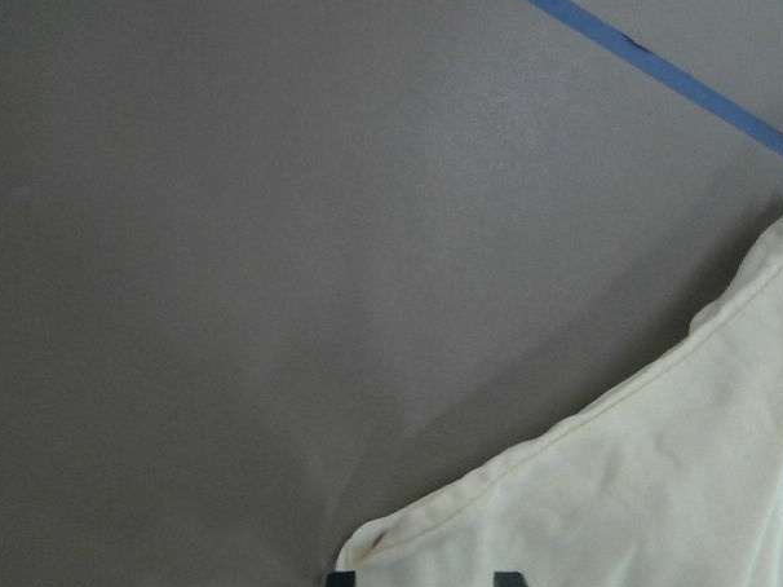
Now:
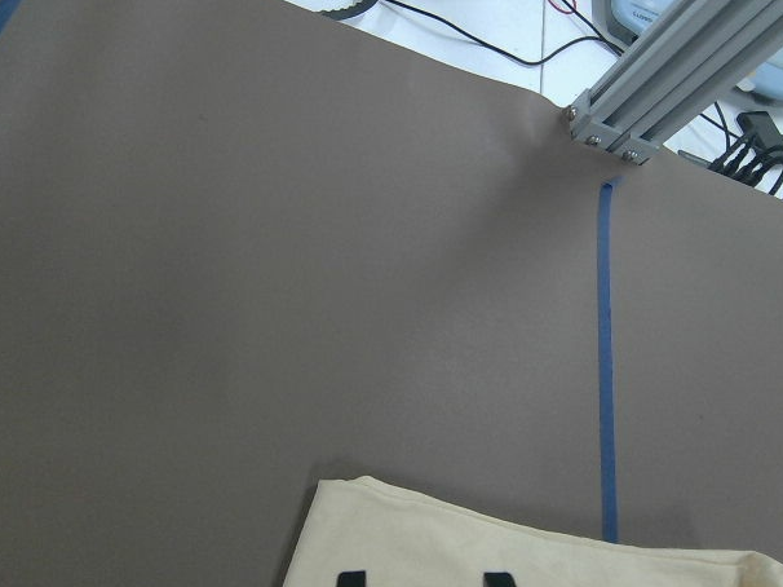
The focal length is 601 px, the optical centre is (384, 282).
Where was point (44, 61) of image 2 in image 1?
out of view
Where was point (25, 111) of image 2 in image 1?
out of view
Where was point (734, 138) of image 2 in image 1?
out of view
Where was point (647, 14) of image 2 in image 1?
out of view
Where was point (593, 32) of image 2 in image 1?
out of view
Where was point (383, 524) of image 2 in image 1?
out of view
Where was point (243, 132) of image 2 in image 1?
out of view
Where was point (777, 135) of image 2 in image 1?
out of view
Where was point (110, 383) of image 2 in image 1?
out of view
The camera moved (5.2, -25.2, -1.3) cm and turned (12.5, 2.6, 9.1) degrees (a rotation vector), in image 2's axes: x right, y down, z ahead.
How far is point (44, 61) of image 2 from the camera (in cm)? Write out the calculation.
Same point in image 1: out of view, so can't triangulate
Depth ≈ 33.3 cm
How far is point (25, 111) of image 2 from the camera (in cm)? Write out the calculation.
Same point in image 1: out of view, so can't triangulate
Depth ≈ 31.7 cm
